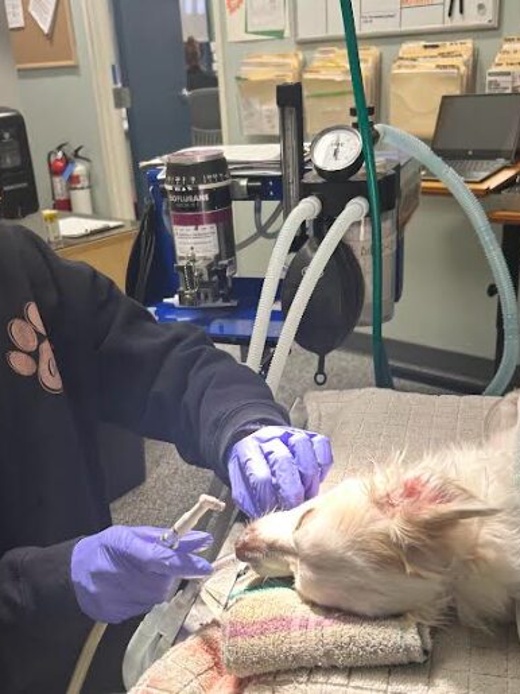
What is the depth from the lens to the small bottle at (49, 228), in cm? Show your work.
Edges: (49, 209), (55, 246)
True size across the line of sight ≈ 14.7 cm
Size in pixels = sqrt((55 - 49)^2 + (246 - 209)^2) = 37 px
Focal length ≈ 730 px
Depth = focal length * true size / size in pixels = 730 * 14.7 / 37 = 290.0 cm
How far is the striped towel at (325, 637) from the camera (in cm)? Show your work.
Edges: (222, 645), (428, 629)
True size across the line of sight ≈ 24.5 cm
Size in pixels = sqrt((428 - 222)^2 + (645 - 629)^2) = 207 px
Depth = focal length * true size / size in pixels = 730 * 24.5 / 207 = 86.4 cm
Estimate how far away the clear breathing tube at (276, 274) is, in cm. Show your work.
Edges: (310, 196), (246, 363)
True size across the line of sight ≈ 39.6 cm
Size in pixels = sqrt((310 - 246)^2 + (363 - 196)^2) = 179 px
Depth = focal length * true size / size in pixels = 730 * 39.6 / 179 = 161.5 cm
